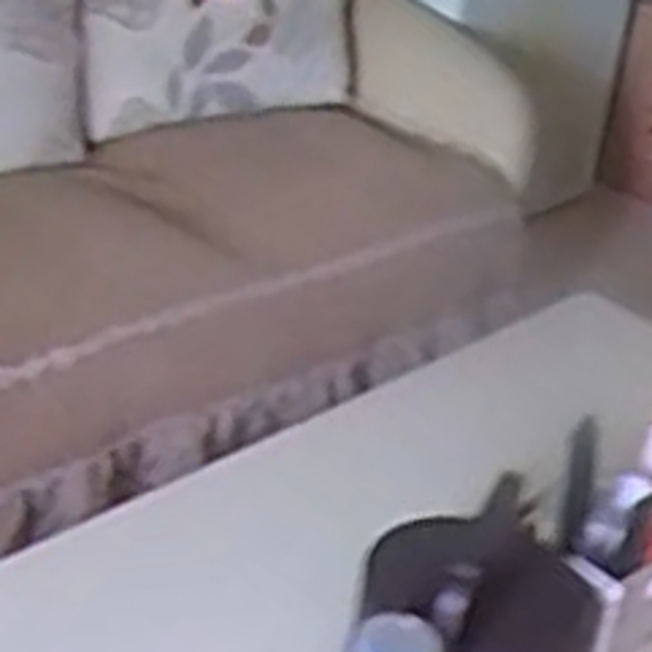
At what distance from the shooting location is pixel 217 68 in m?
2.624

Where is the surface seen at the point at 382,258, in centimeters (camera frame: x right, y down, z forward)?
(8.9, -10.7, 242.3)

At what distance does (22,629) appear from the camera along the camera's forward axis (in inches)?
65.21

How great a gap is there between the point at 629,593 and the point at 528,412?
458mm

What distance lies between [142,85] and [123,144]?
117 mm

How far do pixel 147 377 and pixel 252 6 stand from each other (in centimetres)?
81.2

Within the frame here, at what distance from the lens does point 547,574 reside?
142.8cm

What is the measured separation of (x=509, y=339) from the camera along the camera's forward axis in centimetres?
203.8

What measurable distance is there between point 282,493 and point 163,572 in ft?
0.569

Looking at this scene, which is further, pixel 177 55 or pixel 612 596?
pixel 177 55

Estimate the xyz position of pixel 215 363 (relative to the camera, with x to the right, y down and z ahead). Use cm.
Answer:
(-16.1, 5.5, 221.6)

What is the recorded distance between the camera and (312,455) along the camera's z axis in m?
1.845

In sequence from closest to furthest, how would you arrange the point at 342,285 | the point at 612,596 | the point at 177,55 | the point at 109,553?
the point at 612,596, the point at 109,553, the point at 342,285, the point at 177,55

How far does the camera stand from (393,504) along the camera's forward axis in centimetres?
187.2

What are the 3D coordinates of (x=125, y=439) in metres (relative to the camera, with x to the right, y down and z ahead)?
(-0.285, 0.162, 2.168)

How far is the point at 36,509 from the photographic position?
2.068m

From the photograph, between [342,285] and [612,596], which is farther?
[342,285]

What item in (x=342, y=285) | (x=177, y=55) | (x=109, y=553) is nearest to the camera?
(x=109, y=553)

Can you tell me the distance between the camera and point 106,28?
8.497 ft

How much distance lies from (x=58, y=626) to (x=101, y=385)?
47.9 cm

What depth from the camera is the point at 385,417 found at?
74.96 inches

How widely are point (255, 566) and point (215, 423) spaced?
502 mm

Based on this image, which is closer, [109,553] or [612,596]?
[612,596]
